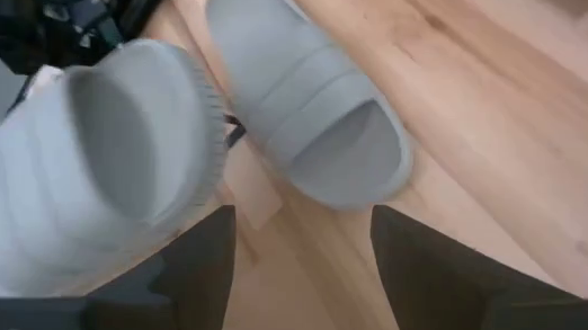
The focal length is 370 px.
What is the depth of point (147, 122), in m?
0.187
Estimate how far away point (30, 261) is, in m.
0.165
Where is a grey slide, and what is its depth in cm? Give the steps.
Location: (313, 110)
Endpoints: (251, 138), (344, 51)
Apparent size = √((344 − 251)² + (138 − 51)²) = 127 px
Actual size ≈ 9.5 cm
Depth = focal length × actual size ÷ apparent size = 370 × 9.5 ÷ 127 = 27.7 cm
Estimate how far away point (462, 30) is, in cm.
25.8
